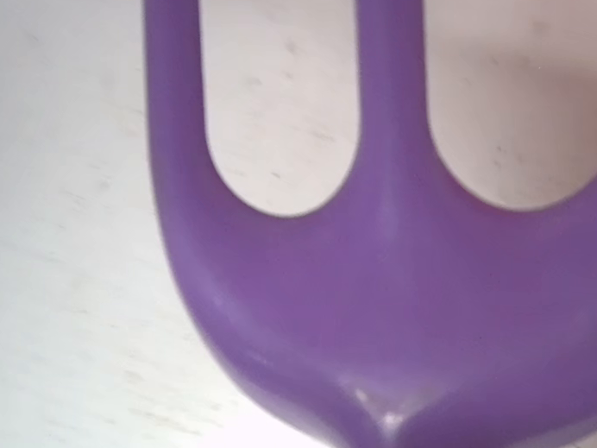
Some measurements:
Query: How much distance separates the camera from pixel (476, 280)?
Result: I'd estimate 2.7 in.
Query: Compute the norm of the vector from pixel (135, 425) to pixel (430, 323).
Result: I get 6.0 in.
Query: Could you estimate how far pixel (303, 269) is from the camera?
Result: About 3.0 in.
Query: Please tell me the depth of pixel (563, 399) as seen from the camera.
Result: It's about 2.5 in away.
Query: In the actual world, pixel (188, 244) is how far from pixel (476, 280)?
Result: My estimate is 1.5 in.
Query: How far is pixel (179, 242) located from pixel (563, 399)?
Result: approx 2.1 in
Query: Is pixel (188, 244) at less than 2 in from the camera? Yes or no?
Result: no
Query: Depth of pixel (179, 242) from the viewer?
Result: It's roughly 3.3 in from the lens.
